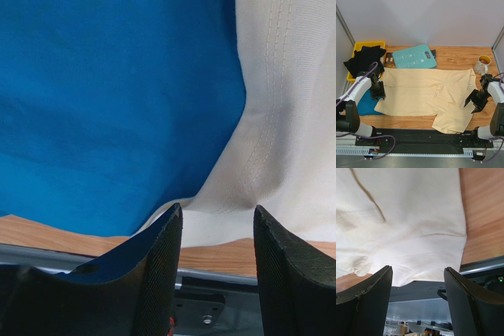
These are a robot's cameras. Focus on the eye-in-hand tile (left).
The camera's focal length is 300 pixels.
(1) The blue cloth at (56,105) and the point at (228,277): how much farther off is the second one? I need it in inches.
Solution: It's 5.9 inches farther away.
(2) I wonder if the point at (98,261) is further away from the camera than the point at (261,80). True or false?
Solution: False.
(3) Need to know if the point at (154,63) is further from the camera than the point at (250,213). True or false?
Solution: False.
